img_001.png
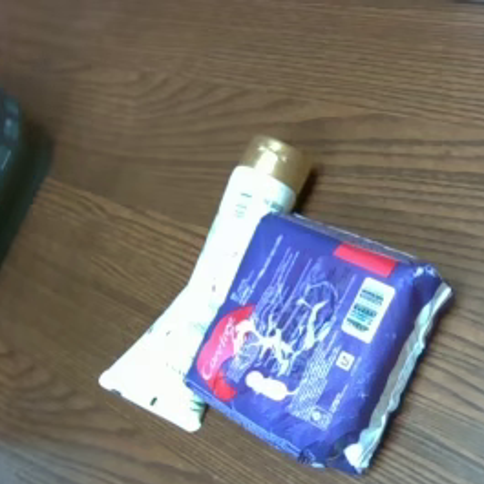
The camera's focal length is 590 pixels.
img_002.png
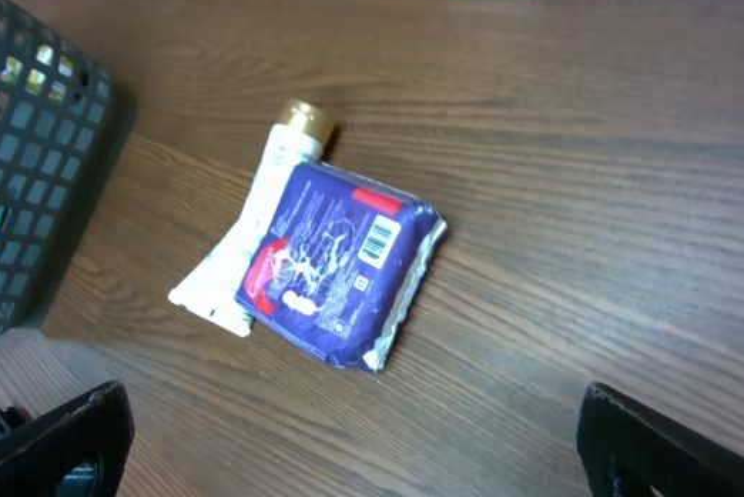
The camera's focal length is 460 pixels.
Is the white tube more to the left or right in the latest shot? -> left
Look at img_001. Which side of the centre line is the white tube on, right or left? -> left
